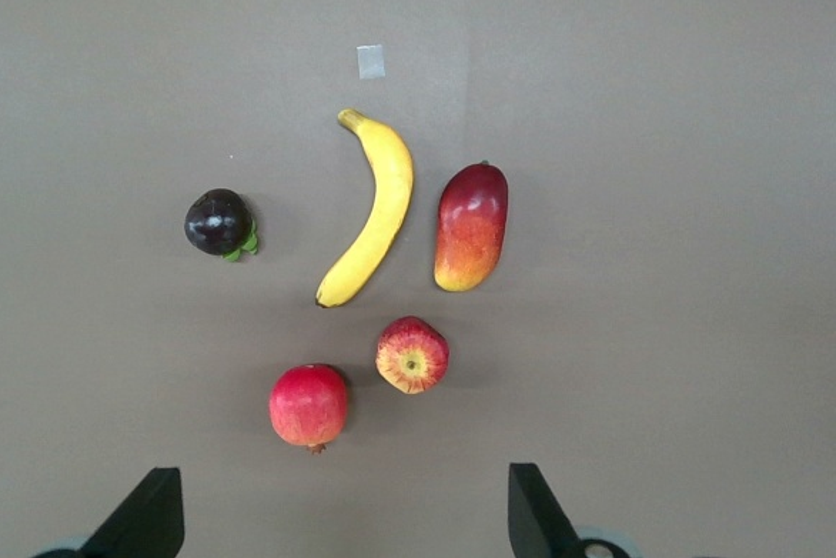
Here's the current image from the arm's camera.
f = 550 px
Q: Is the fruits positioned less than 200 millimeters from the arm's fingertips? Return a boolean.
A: False
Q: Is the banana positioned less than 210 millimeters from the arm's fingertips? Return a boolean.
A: False
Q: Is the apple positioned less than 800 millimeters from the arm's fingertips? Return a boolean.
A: True
